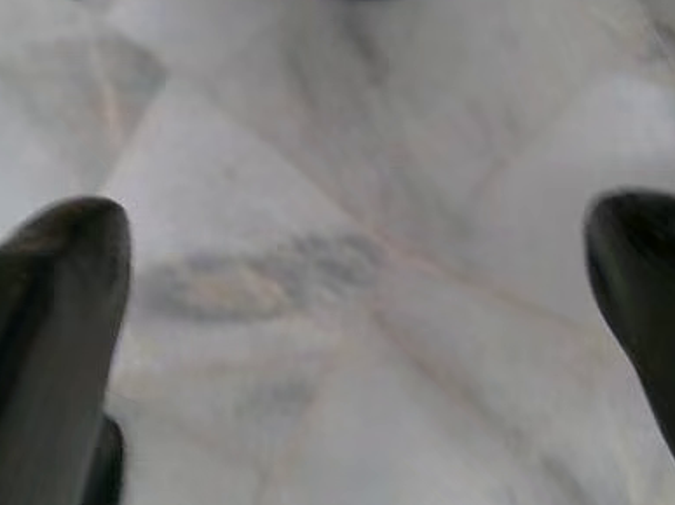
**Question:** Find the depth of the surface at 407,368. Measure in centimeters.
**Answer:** approx. 73.1 cm

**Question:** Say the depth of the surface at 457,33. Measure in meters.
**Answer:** approx. 0.841 m

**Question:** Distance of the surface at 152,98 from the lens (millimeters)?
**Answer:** approx. 828 mm

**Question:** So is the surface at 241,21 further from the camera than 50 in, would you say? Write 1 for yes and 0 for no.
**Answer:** 0

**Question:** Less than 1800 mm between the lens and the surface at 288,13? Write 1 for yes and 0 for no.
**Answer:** 1

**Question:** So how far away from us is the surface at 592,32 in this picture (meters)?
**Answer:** approx. 0.837 m

